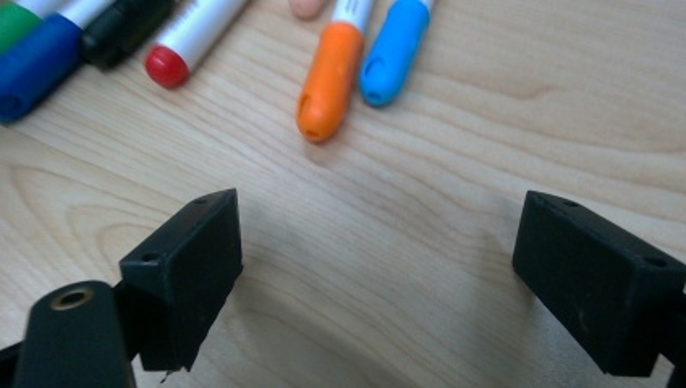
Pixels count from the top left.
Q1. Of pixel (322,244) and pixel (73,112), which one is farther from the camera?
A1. Pixel (73,112).

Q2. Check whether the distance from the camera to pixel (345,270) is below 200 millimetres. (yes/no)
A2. Yes.

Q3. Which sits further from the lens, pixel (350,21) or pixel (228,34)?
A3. Pixel (228,34).

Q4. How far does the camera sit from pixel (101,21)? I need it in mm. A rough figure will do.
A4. 136 millimetres.

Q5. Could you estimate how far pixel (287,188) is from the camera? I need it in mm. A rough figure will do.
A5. 117 millimetres.

